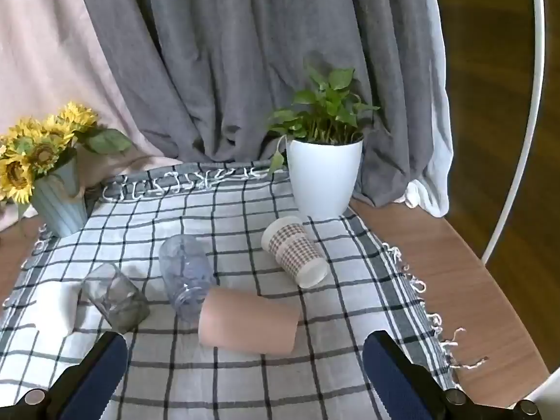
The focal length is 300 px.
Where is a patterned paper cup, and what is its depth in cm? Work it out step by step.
Pixel: (295, 250)
Edges: (271, 223), (323, 279)
Size in pixels = √((323 - 271)² + (279 - 223)²) = 76 px
Real size ≈ 11.0 cm
Distance = focal length × real size / size in pixels = 300 × 11.0 / 76 = 43.4 cm
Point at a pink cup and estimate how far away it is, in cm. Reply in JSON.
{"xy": [249, 320], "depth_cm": 32.0}
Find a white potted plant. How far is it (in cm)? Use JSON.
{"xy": [323, 178], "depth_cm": 48.8}
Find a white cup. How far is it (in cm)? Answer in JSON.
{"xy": [59, 306], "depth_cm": 36.3}
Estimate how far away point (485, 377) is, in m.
0.269
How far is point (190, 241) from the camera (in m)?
0.433
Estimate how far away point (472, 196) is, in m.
0.434
